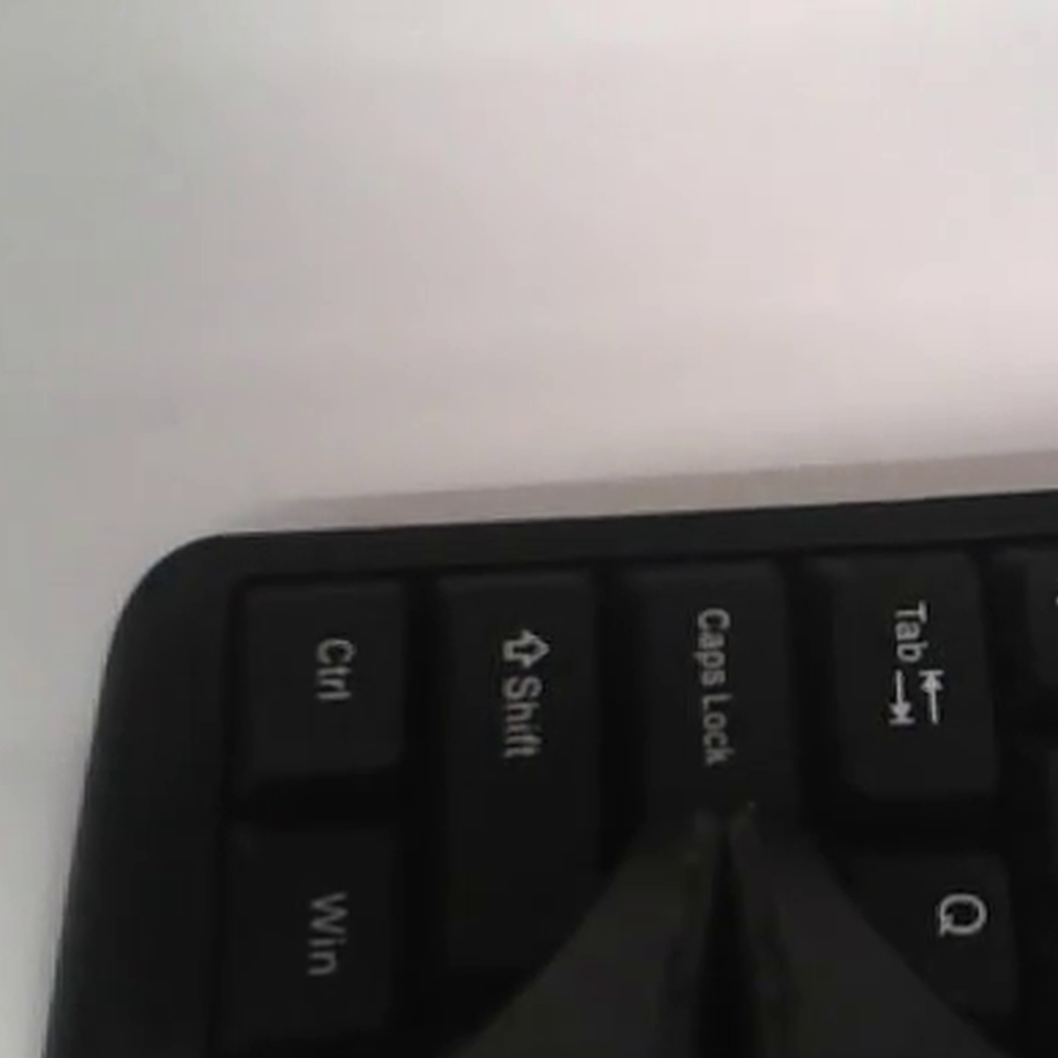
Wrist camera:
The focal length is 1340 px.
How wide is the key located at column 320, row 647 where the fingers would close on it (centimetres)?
approx. 1.6 cm
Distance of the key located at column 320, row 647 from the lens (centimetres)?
approx. 13.1 cm
